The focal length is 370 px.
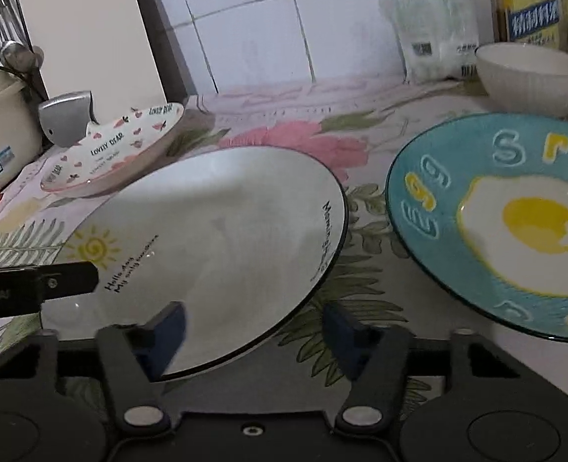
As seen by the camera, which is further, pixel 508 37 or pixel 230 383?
pixel 508 37

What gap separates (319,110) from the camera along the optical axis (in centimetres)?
39.6

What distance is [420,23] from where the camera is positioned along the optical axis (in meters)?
0.352

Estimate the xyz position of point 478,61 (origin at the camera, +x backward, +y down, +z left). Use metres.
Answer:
(-0.281, -0.152, -0.182)

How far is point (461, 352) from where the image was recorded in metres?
0.079

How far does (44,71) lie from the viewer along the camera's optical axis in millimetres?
518

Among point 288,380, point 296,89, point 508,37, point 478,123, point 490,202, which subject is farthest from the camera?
point 296,89

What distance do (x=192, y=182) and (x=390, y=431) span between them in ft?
0.845

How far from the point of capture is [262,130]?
0.383m

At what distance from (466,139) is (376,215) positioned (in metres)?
0.092

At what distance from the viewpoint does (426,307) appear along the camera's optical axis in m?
0.174

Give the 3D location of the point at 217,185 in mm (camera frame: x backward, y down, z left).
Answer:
(-281, -35, 51)

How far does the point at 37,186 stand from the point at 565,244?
0.608 m

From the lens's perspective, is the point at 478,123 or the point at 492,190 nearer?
the point at 492,190

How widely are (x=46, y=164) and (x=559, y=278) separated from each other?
2.128ft

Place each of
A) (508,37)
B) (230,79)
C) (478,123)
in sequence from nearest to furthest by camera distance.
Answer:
1. (478,123)
2. (508,37)
3. (230,79)

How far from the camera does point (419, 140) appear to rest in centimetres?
23.5

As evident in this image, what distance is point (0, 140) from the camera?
49.1 centimetres

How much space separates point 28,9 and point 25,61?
100 mm

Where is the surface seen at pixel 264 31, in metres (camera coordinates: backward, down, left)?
(-0.452, -0.271, 0.022)

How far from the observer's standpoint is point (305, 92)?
0.450 meters

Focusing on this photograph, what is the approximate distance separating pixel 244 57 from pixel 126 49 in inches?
6.90

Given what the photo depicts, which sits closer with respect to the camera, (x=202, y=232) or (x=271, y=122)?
(x=202, y=232)
